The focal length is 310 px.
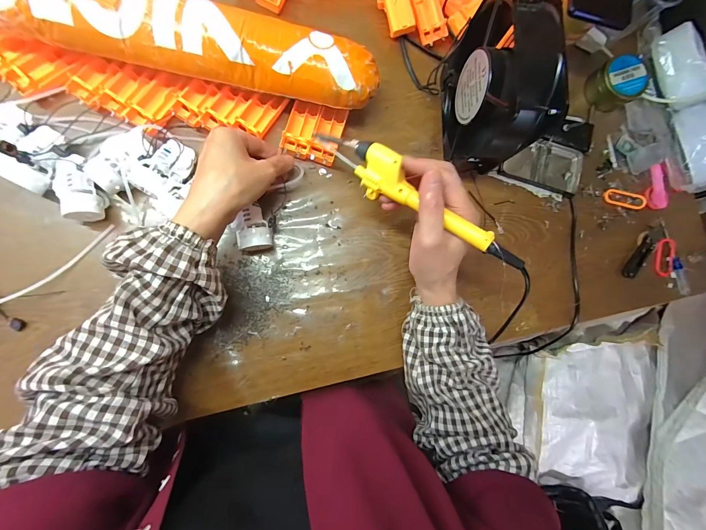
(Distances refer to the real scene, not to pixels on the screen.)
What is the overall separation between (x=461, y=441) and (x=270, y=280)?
0.899 ft

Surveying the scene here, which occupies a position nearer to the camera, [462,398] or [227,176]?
[227,176]

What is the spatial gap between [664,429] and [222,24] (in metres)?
0.954

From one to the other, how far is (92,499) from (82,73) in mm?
415

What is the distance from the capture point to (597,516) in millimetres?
575

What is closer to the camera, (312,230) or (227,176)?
(227,176)

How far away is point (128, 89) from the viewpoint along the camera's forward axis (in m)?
0.351

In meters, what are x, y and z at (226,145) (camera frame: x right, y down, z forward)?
(-0.117, -0.110, 0.283)

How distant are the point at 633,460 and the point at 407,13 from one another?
891 millimetres

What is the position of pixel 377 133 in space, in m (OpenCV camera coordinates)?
(0.033, -0.174, 0.408)

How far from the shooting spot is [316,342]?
0.374m

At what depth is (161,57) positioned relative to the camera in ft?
1.023

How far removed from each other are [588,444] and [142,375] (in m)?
0.709

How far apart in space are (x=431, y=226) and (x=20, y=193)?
0.444 metres

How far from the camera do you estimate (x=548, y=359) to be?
0.509 m

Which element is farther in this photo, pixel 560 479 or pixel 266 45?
pixel 560 479

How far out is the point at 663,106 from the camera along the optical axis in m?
0.442

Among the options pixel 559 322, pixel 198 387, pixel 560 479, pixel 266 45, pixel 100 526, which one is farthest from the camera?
pixel 560 479

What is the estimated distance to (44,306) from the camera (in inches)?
13.25

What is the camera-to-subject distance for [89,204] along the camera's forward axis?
321 millimetres

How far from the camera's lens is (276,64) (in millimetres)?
315

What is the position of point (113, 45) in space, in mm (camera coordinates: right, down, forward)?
(-236, -216, 303)

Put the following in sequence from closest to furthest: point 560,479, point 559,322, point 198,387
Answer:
point 198,387
point 559,322
point 560,479
